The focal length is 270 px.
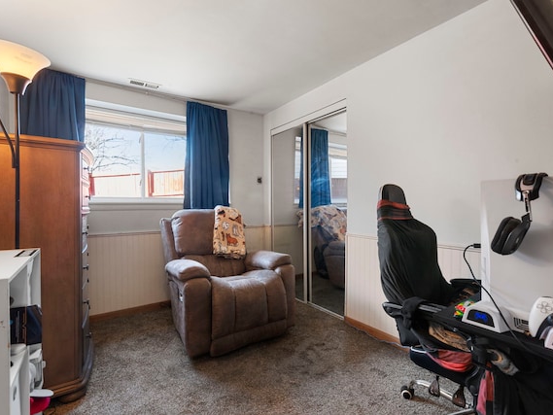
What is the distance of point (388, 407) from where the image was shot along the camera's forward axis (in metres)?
1.48

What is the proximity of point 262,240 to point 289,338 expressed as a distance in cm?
156

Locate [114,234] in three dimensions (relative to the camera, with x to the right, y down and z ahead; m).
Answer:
(-1.60, 0.27, 2.69)

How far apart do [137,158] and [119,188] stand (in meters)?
0.37

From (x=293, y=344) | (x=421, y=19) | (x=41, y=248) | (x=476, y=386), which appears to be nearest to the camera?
(x=476, y=386)

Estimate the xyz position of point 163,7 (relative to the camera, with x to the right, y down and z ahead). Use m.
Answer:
(-0.68, -1.21, 1.66)

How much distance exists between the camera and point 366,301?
7.71 ft

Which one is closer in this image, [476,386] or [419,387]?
[476,386]

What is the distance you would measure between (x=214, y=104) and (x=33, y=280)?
2651mm

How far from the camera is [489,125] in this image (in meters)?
1.66

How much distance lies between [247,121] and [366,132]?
174 cm

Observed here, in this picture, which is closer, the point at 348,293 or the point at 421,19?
the point at 421,19

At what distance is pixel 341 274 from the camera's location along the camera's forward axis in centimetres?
277

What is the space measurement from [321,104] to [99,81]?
215 centimetres

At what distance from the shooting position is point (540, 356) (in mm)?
721

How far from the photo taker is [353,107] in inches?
96.3

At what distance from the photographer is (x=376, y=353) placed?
2.02m

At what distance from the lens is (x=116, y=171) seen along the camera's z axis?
282cm

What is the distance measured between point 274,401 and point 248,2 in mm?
2317

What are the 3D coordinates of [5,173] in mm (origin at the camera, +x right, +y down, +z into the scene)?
(-1388, -174, 1397)

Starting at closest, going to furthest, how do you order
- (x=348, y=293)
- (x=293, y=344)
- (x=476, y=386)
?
(x=476, y=386) → (x=293, y=344) → (x=348, y=293)

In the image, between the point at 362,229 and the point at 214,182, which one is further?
the point at 214,182

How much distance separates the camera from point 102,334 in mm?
2329
